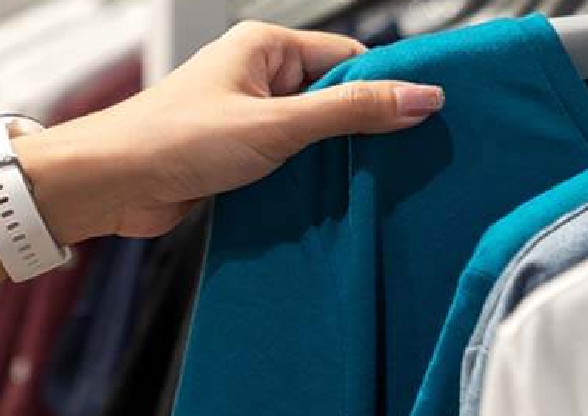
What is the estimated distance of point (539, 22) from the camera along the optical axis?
705 mm

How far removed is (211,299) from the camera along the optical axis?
731mm

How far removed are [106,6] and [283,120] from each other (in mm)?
813

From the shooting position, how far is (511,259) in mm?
608

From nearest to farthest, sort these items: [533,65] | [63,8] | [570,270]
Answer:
[570,270] → [533,65] → [63,8]

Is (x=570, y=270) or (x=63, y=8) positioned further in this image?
(x=63, y=8)

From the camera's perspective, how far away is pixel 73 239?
2.61 feet

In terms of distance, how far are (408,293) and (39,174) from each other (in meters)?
0.18

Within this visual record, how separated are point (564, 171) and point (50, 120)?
619 mm

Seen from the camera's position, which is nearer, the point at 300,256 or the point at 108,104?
the point at 300,256

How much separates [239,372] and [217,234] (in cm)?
6

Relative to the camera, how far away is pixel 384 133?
0.70 m

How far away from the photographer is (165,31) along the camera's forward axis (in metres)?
1.05

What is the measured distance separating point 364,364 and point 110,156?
0.50 feet

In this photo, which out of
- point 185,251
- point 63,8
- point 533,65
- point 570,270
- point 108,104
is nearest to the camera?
point 570,270

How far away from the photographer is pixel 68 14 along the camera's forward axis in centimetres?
148

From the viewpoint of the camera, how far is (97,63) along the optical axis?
4.23 feet

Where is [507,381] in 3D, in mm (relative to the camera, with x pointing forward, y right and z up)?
(553, 70, -56)

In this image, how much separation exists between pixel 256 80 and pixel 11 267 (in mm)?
144

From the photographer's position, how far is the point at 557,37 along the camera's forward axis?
0.71m

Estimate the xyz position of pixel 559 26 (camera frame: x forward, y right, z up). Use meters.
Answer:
(0.71, 0.11, 0.08)

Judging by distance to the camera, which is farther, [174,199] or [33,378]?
[33,378]

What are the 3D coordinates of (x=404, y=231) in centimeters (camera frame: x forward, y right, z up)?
(72, 5, -1)
